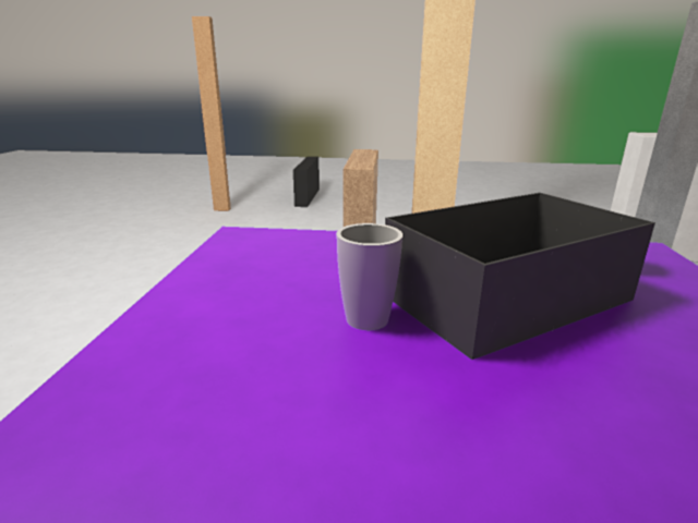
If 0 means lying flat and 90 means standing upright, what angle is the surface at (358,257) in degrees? 88°
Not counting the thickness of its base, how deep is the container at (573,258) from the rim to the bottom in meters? 0.086 metres
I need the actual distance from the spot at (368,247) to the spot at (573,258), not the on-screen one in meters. 0.187 metres
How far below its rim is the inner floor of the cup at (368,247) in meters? 0.083 metres
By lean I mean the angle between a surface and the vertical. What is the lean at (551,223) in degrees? 0°
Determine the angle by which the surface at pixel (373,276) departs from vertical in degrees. 5°
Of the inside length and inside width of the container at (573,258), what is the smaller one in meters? 0.137 metres
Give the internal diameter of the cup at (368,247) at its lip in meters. 0.053 metres
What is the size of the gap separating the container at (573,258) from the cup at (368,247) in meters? 0.013 metres
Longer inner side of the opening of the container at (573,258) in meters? 0.229 metres
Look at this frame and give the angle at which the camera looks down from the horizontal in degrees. 23°
